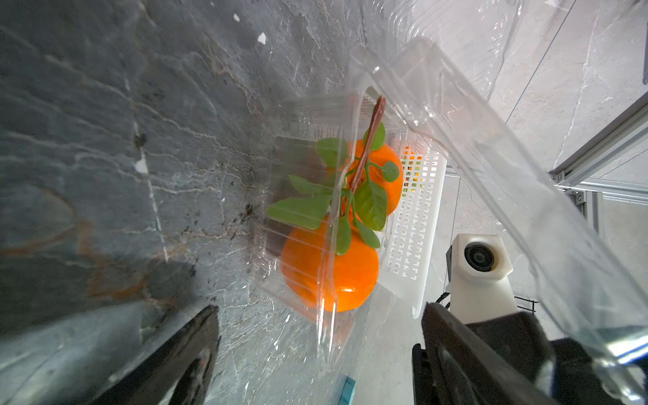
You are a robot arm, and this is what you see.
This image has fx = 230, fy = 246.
the spot at (191, 110) depth (from camera): 85 millimeters.
distance the spot at (191, 110) to the spot at (254, 392): 175 millimeters.
the spot at (83, 283) depth value: 65 millimeters.
closest between the spot at (254, 392) and the spot at (575, 140): The spot at (254, 392).
point-to-point distance the spot at (104, 336)–the spot at (575, 140): 758 millimeters.
the spot at (212, 82) camera distance: 91 millimeters.
the spot at (104, 336) z distance from camera: 72 millimeters.
